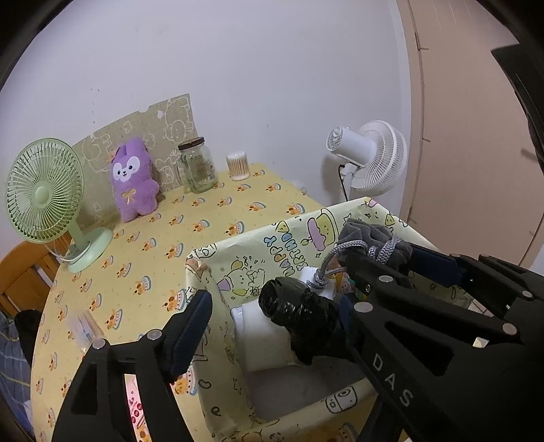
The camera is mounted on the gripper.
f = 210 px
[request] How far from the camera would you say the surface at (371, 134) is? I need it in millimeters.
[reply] 620
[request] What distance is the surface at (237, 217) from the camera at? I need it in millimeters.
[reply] 398
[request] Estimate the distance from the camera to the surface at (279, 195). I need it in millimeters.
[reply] 446
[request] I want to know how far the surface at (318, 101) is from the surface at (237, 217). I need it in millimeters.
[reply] 565
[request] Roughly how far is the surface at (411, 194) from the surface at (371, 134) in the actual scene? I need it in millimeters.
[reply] 631
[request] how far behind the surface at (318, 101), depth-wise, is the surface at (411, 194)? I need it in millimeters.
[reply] 394
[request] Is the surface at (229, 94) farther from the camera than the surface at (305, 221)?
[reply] Yes.
